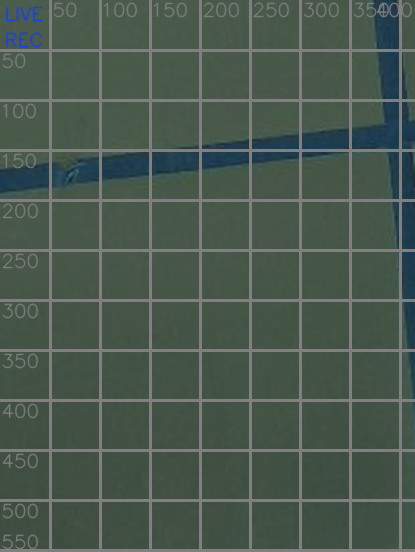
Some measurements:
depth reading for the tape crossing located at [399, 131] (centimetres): 39
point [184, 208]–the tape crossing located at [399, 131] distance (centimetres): 9
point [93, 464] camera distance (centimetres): 39
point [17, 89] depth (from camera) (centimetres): 37
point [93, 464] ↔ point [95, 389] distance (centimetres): 3
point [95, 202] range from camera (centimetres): 38
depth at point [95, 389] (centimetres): 39
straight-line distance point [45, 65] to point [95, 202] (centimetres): 6
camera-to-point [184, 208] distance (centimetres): 38
